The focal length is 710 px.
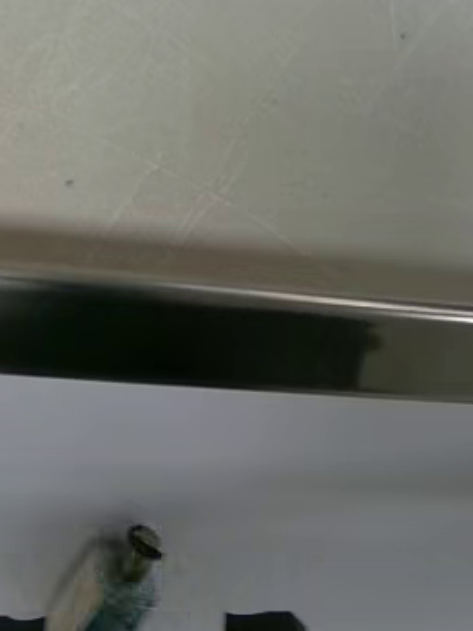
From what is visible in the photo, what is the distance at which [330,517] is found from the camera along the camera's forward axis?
0.128m

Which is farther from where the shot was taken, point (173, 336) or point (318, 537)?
point (318, 537)

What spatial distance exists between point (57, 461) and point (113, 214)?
41 mm

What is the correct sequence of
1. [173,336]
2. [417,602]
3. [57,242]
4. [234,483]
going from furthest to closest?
[417,602], [234,483], [57,242], [173,336]

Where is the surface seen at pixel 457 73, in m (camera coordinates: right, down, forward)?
(0.030, -0.033, 0.102)

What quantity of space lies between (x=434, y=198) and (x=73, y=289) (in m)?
0.061

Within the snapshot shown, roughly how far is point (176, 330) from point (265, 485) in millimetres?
54

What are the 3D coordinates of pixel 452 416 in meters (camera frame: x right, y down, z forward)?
(0.035, 0.017, 0.123)

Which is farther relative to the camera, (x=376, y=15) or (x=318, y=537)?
(x=318, y=537)

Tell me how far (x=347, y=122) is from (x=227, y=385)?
0.043m

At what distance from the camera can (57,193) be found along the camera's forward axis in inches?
3.80

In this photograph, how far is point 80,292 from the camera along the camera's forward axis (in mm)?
72

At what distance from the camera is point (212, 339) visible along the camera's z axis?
78mm

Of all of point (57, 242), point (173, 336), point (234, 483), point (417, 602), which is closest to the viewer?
point (173, 336)

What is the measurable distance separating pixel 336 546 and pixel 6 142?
90 mm

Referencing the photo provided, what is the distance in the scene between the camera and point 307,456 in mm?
121

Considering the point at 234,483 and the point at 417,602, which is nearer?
the point at 234,483

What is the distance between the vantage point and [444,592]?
142 mm

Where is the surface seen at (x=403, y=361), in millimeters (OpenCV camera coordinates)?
(19, 5, 85)

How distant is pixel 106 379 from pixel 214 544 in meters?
0.059

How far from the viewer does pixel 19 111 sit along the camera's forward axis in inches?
3.58

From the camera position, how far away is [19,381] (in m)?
0.103

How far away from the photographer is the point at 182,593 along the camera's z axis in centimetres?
12.9
